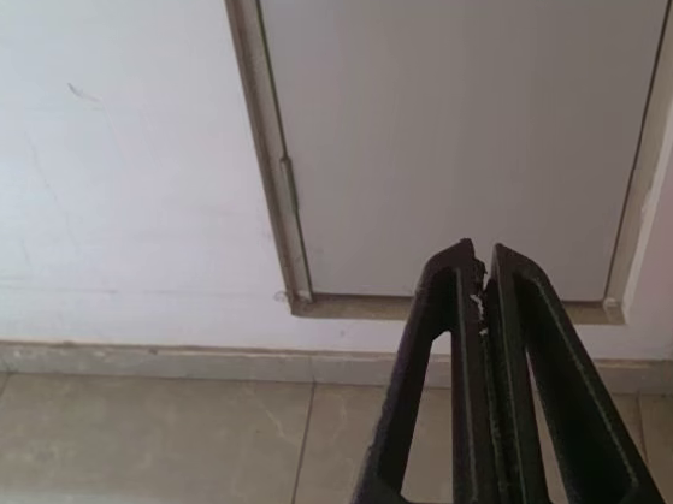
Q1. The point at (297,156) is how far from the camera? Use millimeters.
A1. 1159 millimeters

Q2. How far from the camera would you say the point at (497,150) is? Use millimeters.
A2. 1106 millimeters

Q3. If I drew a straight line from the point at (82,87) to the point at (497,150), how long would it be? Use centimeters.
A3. 56.7 centimeters

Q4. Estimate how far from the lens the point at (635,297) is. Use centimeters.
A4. 122.4 centimeters

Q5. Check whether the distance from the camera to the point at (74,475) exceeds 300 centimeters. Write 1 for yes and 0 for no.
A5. 0

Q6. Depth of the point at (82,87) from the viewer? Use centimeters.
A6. 108.8 centimeters

